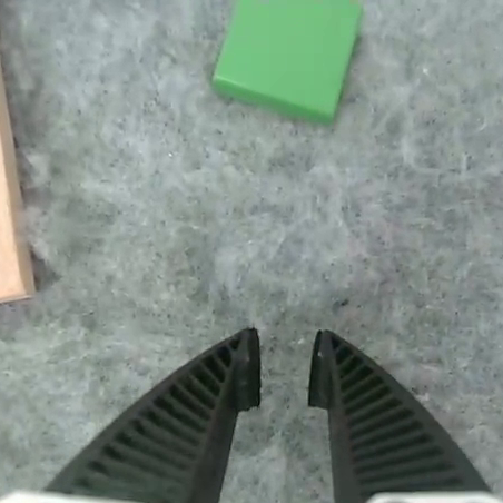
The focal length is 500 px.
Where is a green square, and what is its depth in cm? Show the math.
Position in the image: (283, 61)
Edge pixels: (228, 32), (348, 65)
Size in the image = √((348 - 228)² + (65 - 32)²) = 124 px
Actual size ≈ 3.5 cm
Distance from the camera = focal length · actual size / size in the image = 500 · 3.5 / 124 = 14.1 cm
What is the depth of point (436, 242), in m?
0.16
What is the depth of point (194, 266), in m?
0.14
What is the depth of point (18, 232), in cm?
13.2
